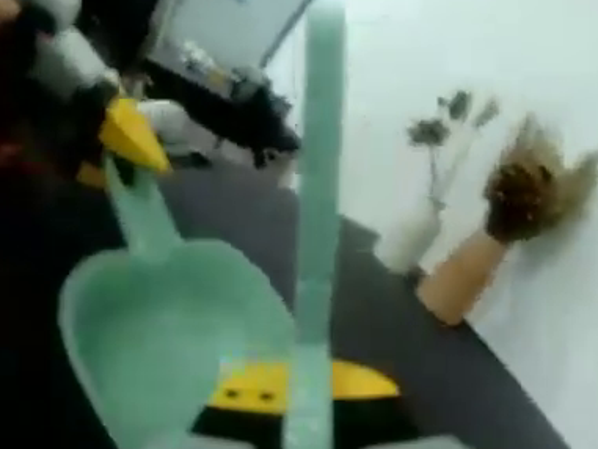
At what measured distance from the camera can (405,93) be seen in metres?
0.875

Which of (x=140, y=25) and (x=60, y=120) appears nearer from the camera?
(x=60, y=120)

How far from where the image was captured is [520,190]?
1.198 ft

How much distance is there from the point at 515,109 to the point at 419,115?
28.6 centimetres

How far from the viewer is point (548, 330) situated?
395 mm

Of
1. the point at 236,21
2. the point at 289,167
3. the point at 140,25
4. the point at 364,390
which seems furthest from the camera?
the point at 236,21

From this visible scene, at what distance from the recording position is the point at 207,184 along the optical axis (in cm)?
37.5

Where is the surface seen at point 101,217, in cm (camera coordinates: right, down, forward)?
(-14.6, -0.3, 21.1)

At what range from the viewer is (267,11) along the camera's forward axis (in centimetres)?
193.8

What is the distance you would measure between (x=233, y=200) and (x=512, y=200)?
1.192ft

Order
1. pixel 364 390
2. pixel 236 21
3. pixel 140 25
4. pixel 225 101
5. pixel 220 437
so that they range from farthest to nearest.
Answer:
pixel 236 21
pixel 225 101
pixel 140 25
pixel 364 390
pixel 220 437

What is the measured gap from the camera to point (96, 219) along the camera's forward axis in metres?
0.206

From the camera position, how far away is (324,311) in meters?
0.086

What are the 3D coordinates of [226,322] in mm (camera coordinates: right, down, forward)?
(-43, 58, 185)

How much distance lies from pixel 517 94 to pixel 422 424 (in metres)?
0.673

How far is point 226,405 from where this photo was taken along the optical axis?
0.264 ft

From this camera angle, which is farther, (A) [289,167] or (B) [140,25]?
(A) [289,167]

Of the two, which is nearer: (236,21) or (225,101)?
(225,101)

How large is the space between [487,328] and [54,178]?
2.079 ft

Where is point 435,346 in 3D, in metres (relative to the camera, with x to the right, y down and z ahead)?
(0.166, 0.152, 0.361)

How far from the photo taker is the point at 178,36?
1.870 meters

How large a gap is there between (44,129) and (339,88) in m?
0.172

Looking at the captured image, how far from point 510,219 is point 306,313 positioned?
423mm
